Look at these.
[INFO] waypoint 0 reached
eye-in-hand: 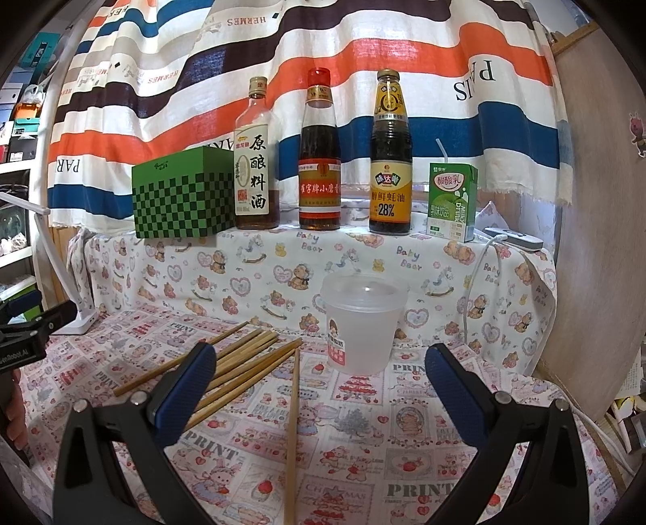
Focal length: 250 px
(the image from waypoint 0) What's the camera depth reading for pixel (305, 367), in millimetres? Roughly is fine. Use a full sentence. The camera is separated from pixel (305, 367) by 281 mm.
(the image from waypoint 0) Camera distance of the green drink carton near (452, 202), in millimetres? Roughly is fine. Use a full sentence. Relative to the camera, the green drink carton near (452, 202) sits at a depth of 292 mm.
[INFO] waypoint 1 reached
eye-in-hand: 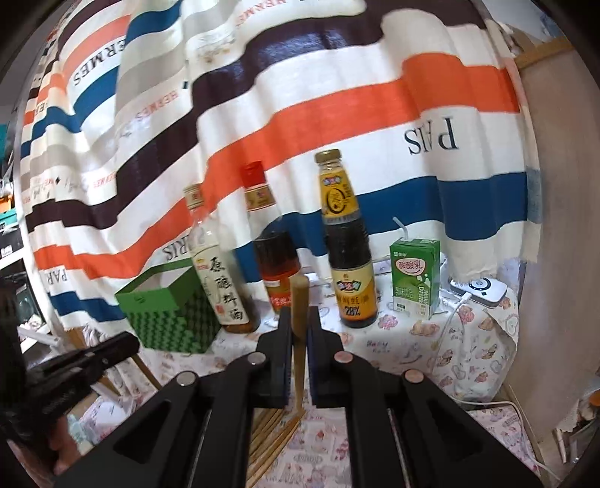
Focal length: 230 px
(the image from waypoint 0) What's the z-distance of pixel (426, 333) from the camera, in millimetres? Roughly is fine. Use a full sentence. The estimated depth of pixel (426, 333) from the camera is 330 mm.
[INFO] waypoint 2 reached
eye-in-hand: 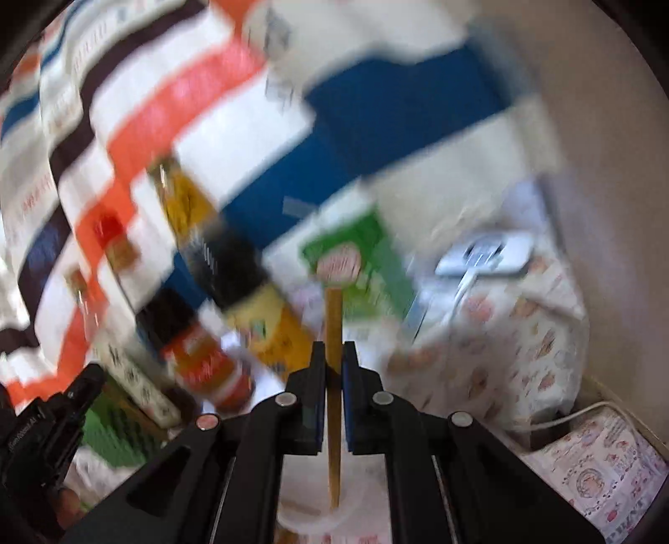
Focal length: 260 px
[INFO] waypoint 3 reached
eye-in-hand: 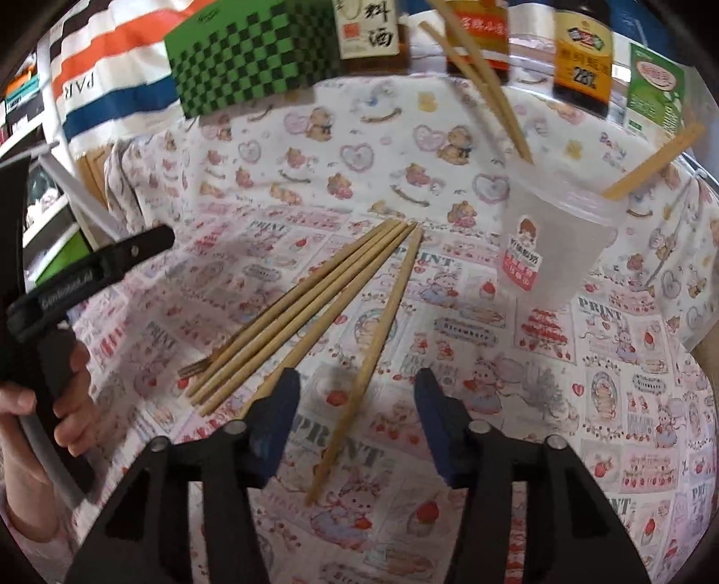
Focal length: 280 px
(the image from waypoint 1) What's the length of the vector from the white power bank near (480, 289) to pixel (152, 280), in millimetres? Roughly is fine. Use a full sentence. From the white power bank near (480, 289) to pixel (152, 280) it is 626 mm.
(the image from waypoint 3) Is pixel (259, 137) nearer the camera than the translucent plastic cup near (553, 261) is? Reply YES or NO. NO.
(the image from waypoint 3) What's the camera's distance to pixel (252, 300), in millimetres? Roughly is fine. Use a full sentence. The camera sees pixel (252, 300) at a depth of 211 mm.
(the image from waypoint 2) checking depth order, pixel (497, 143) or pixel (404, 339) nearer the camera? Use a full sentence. In the depth comparison of pixel (497, 143) and pixel (404, 339), the closer one is pixel (497, 143).
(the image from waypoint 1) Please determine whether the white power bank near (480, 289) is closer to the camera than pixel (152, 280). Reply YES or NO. YES.
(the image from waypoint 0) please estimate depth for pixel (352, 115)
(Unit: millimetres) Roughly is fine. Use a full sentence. Measured from the camera, pixel (352, 115) is 312 mm away.
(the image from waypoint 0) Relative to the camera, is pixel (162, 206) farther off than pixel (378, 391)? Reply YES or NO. YES.
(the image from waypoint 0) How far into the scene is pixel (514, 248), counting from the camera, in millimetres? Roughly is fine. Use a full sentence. Pixel (514, 248) has a depth from the camera of 272 mm.
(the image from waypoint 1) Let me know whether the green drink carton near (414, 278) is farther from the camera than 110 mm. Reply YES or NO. YES.
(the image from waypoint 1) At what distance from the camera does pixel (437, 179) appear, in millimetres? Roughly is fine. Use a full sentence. The distance between the camera and pixel (437, 179) comes out to 212 mm.
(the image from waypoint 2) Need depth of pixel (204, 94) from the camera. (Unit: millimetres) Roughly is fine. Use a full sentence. The estimated depth of pixel (204, 94) from the camera is 163 mm.
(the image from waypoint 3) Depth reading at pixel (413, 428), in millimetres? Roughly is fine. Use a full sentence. Seen from the camera, pixel (413, 428) lies at a depth of 135 mm.
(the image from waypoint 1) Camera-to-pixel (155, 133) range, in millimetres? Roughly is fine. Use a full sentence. Looking through the camera, pixel (155, 133) is about 295 mm away.
